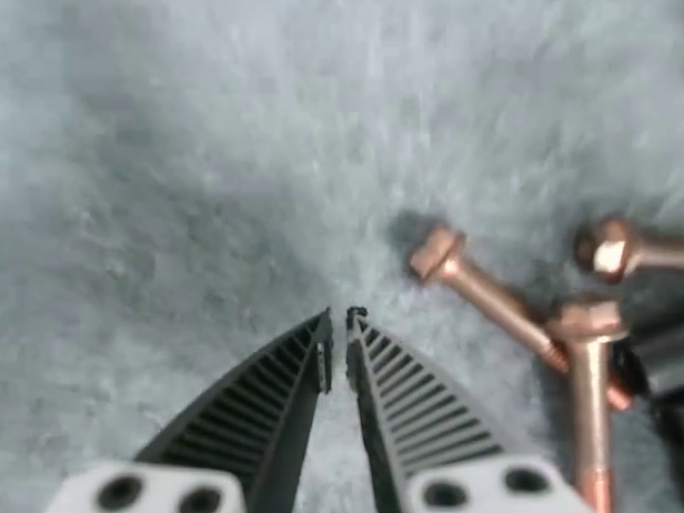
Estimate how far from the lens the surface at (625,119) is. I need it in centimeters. Roughly 14.9 cm.
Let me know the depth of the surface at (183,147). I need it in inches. Roughly 6.0 in.
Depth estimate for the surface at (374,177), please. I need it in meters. Roughly 0.148 m.
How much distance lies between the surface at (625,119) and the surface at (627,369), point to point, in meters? Roughly 0.073 m.
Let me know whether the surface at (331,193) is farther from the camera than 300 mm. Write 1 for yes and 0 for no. 0
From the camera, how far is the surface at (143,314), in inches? Roughly 5.8 in.
